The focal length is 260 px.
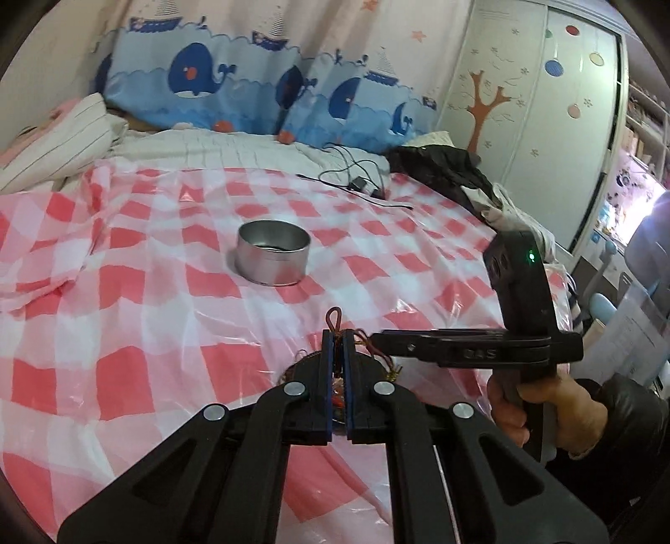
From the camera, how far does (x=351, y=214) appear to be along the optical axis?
0.55 meters

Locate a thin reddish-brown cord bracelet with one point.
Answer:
(334, 318)

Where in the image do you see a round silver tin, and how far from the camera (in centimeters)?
(273,257), 29.6 centimeters

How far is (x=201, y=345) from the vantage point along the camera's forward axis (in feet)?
0.63

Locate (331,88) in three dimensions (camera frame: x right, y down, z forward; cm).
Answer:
(-0.8, -76.8, 88.0)

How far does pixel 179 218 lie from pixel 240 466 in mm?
411

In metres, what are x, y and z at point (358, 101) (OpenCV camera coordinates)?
(0.116, -0.795, 1.011)

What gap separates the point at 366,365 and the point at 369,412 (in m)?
0.03

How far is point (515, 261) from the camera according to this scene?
153mm

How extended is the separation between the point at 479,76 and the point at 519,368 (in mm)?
2017

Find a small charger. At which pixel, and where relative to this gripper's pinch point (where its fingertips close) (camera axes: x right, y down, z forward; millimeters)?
[360, 184], offset (94, -336, 716)

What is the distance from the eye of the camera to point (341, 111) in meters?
0.94

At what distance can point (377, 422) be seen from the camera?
67 mm

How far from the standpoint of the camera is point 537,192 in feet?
3.87

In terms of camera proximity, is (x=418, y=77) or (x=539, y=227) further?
(x=418, y=77)

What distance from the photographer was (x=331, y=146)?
100.3 cm

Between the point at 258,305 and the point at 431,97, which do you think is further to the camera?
the point at 431,97

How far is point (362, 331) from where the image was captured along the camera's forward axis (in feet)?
0.88

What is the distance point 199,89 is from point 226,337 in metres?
1.01

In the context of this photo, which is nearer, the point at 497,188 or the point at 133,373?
the point at 133,373
